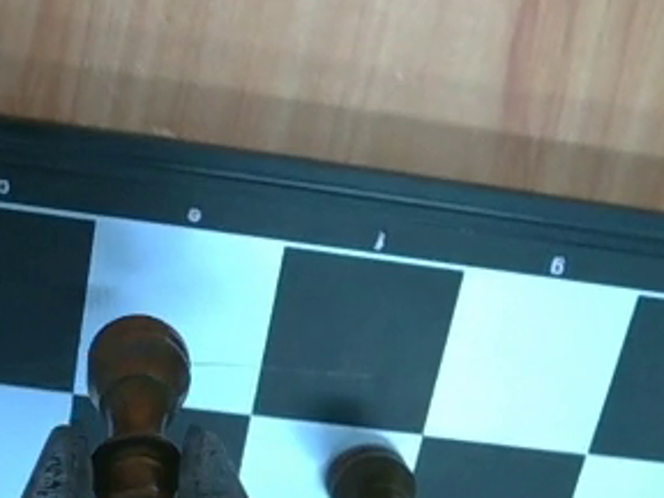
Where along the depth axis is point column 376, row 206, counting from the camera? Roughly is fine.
19 centimetres.
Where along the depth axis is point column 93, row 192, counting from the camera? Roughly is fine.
18 centimetres.
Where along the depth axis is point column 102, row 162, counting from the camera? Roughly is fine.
18 centimetres.
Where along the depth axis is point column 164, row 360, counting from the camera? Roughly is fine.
15 centimetres.
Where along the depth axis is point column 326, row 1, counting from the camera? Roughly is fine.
20 centimetres.
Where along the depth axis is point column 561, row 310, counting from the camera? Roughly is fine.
21 centimetres.
